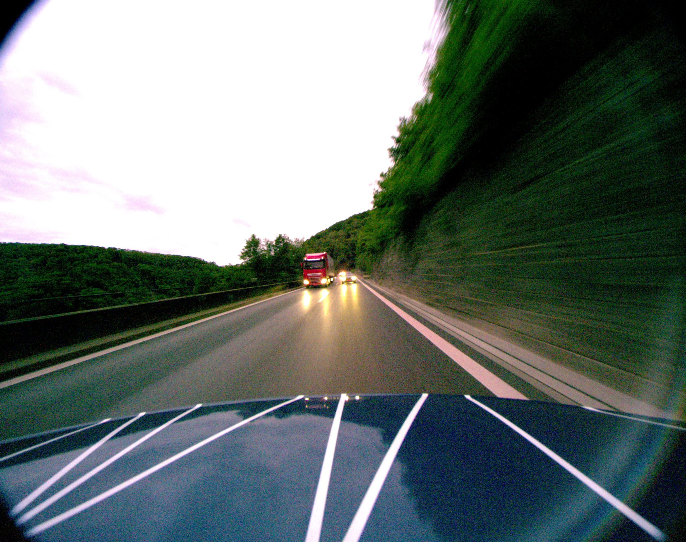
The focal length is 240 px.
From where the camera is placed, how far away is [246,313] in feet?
35.3

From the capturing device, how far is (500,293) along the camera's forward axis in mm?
5117

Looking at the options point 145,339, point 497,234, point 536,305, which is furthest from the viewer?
point 145,339

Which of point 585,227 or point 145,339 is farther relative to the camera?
point 145,339

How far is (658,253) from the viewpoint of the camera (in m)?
2.61

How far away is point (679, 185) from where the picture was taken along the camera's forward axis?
8.39ft

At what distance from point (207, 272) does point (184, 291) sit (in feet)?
247

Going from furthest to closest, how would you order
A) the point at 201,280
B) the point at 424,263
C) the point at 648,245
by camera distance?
the point at 201,280 > the point at 424,263 > the point at 648,245

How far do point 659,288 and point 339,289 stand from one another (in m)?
21.1

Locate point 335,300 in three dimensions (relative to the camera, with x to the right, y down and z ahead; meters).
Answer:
(-0.50, 1.57, 14.19)

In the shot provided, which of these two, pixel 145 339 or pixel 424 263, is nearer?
pixel 145 339

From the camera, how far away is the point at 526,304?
4.34m

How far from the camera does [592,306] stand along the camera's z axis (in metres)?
3.16

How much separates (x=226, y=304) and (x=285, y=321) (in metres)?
5.48

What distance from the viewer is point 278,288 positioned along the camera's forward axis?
2094 centimetres

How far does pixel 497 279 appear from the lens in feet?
17.5

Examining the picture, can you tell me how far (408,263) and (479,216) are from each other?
745cm

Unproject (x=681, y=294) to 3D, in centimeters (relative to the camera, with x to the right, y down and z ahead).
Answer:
(329, 20, 235)

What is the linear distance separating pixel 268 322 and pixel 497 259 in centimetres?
711

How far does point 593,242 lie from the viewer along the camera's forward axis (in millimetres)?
3366

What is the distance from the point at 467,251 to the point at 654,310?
465 cm

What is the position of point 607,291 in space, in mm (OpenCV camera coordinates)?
(3284, 219, 3005)

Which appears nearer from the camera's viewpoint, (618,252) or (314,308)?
(618,252)
